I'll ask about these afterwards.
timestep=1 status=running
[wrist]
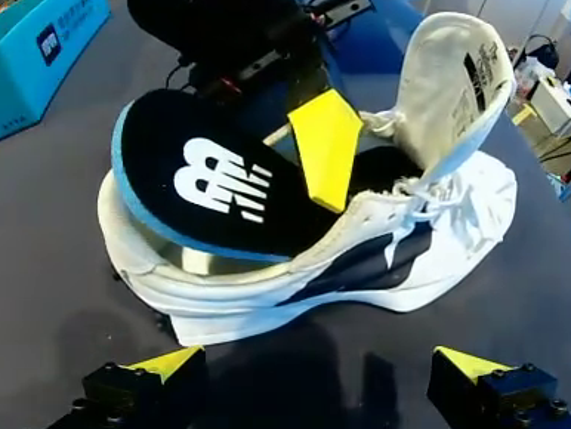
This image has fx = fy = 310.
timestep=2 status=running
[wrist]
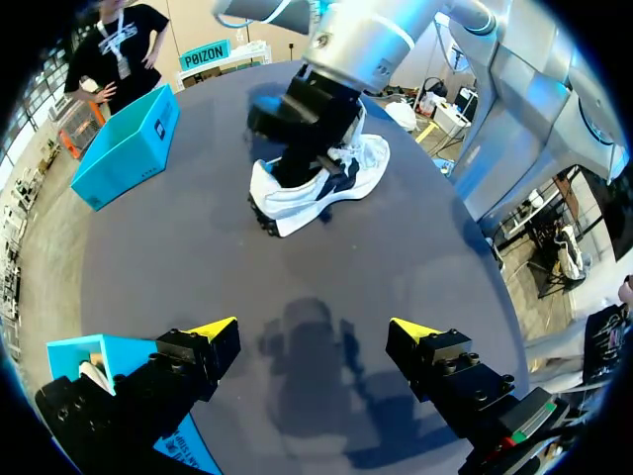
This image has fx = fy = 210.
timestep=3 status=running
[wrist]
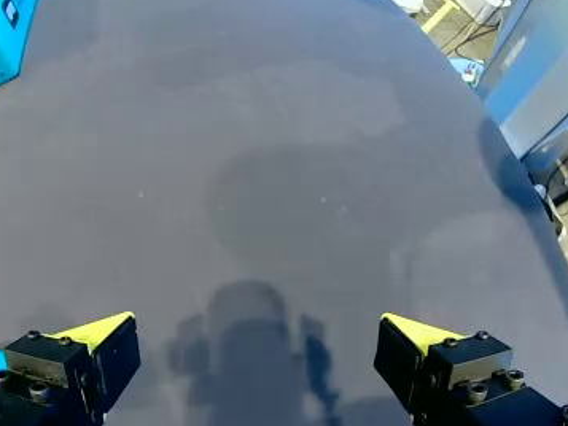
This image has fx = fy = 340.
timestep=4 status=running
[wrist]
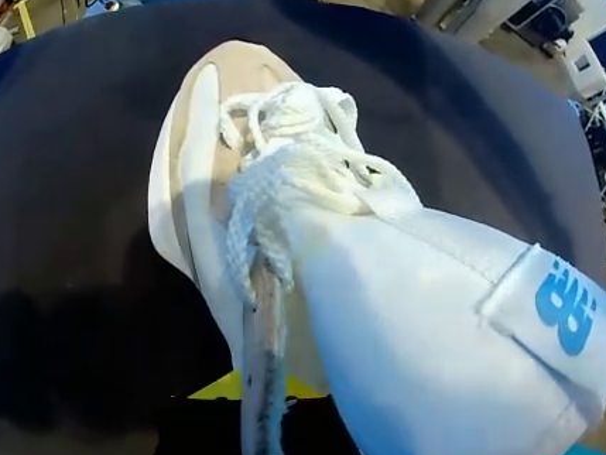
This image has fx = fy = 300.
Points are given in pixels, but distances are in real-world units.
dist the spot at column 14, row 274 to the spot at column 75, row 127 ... 119 mm
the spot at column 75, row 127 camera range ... 164 mm
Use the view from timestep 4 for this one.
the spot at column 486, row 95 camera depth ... 290 mm
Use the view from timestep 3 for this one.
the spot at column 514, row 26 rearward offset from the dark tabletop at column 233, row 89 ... 178 mm
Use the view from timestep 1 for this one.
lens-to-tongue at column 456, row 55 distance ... 108 mm
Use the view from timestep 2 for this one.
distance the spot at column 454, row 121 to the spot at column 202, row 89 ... 2211 mm
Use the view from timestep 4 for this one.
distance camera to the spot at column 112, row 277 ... 159 mm
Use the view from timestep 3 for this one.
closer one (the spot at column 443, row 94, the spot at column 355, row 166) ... the spot at column 355, row 166
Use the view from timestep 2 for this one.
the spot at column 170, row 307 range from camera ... 277 mm
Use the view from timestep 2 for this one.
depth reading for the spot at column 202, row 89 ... 629 mm
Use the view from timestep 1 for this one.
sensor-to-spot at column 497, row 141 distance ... 305 mm
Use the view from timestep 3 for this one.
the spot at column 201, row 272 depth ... 298 mm
